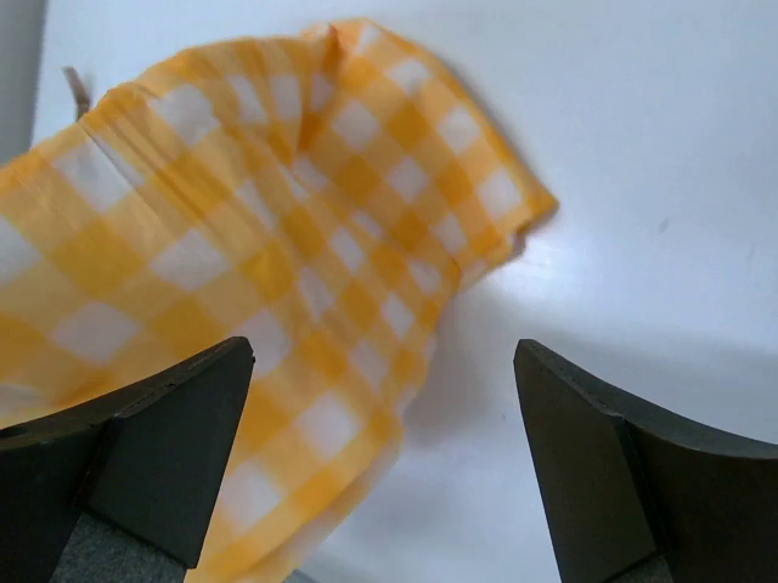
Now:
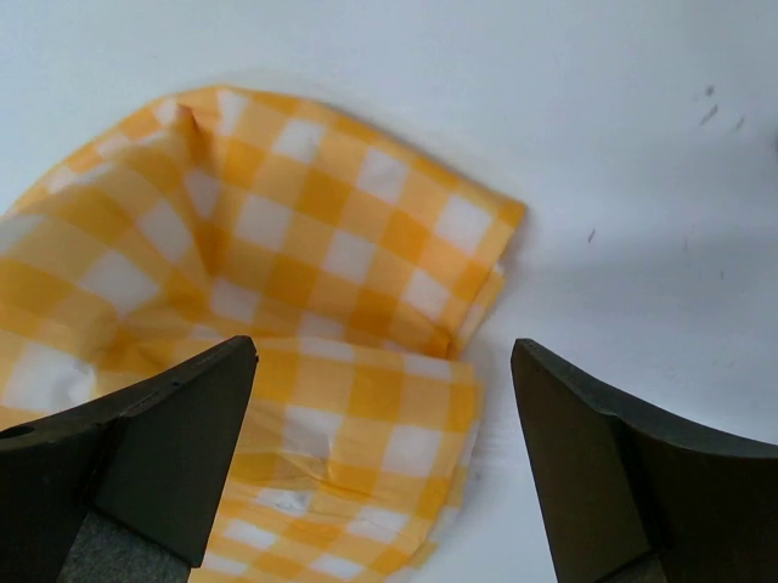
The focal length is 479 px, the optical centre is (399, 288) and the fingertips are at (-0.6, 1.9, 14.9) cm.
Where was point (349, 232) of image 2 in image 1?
[415, 161]
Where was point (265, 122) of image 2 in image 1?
[388, 53]
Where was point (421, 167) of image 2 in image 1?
[488, 135]
